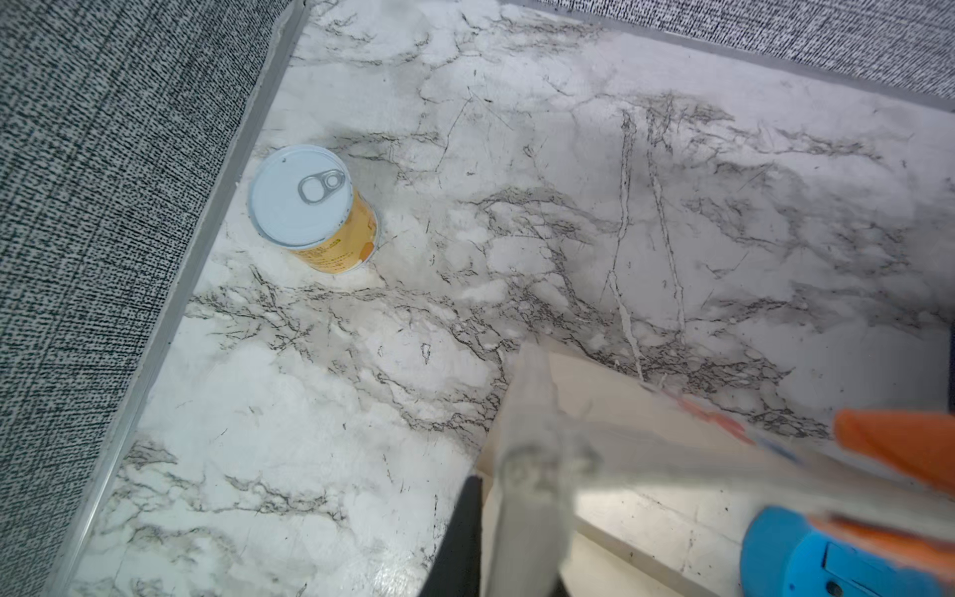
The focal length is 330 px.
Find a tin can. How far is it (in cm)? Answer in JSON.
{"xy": [310, 210], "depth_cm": 23.4}
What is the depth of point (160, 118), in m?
0.293
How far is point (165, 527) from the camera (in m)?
0.251
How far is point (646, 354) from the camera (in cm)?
27.8
